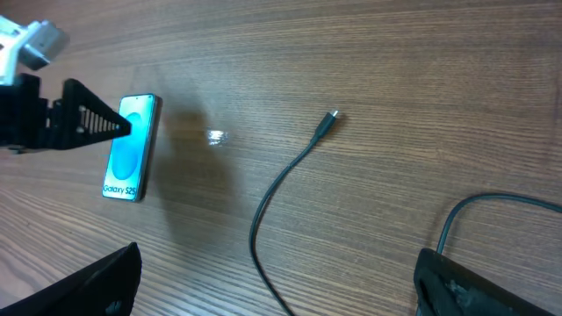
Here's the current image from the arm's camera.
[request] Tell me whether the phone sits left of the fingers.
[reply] yes
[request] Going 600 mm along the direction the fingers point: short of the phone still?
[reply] no
